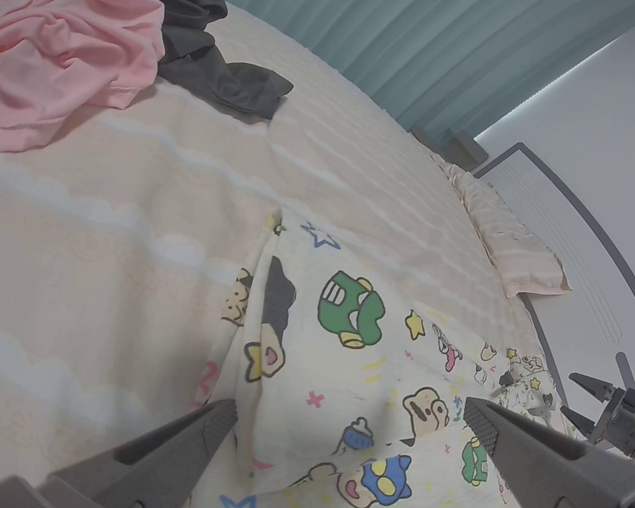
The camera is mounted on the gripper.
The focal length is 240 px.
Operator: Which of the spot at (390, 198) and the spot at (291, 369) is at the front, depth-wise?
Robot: the spot at (291, 369)
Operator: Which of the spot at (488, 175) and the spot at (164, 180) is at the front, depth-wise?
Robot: the spot at (164, 180)
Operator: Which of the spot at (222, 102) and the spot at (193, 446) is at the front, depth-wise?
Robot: the spot at (193, 446)
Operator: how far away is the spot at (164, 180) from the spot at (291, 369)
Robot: 128 millimetres
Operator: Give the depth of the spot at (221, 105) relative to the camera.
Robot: 214 millimetres
